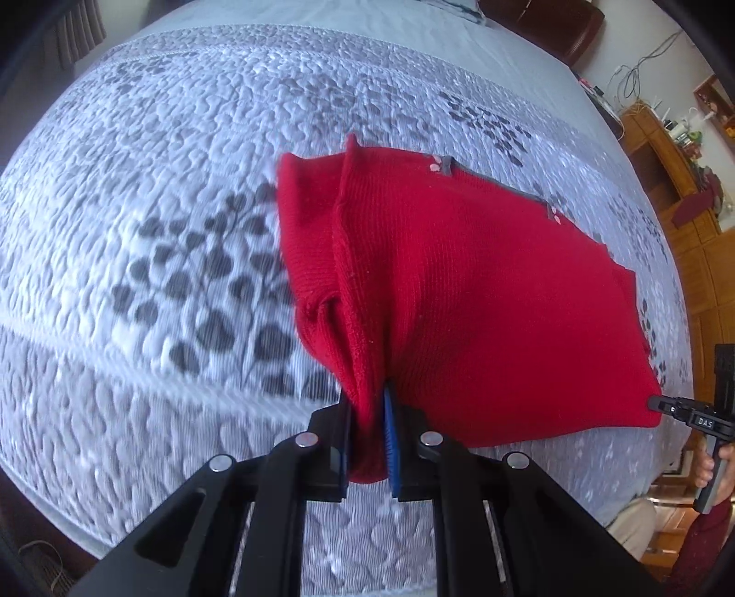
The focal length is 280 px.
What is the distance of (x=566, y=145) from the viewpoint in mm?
411

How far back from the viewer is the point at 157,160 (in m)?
0.19

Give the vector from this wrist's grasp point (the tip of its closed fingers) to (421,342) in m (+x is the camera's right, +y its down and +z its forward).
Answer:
(0.029, -0.019, 0.016)

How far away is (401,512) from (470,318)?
0.473 ft

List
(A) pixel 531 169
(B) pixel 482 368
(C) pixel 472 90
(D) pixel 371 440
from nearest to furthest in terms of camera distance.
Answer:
(D) pixel 371 440, (B) pixel 482 368, (A) pixel 531 169, (C) pixel 472 90

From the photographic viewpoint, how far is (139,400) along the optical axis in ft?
0.44

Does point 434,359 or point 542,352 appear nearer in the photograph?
point 434,359

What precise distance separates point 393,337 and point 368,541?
0.15 meters

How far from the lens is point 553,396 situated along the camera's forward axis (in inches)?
6.79

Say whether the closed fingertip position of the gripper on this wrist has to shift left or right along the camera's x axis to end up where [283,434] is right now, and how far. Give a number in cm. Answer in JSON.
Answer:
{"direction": "left", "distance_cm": 5.2}

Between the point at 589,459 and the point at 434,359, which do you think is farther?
the point at 589,459

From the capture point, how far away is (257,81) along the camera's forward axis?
0.833 feet

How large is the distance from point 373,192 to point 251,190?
0.348ft

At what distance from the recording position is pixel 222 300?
0.17 metres

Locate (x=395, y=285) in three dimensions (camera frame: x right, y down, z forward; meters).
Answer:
(0.015, -0.015, 0.152)

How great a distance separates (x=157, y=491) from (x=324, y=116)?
1.260ft

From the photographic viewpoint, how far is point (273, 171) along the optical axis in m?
0.22

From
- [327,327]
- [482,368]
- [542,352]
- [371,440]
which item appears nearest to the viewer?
[371,440]

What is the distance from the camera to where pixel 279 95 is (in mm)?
256

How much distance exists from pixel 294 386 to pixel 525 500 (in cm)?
15.1

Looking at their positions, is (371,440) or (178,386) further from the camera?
(178,386)

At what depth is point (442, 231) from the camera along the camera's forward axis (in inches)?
7.24

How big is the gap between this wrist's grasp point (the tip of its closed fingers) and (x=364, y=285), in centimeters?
5.0

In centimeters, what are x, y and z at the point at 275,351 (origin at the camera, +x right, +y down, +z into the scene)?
(-6.0, 2.5, 17.7)

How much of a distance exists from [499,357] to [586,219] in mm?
379

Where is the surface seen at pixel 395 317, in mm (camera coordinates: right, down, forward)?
(15, 2, 145)

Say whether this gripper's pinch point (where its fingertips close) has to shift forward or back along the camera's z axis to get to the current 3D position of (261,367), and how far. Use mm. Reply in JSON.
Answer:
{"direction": "forward", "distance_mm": 40}
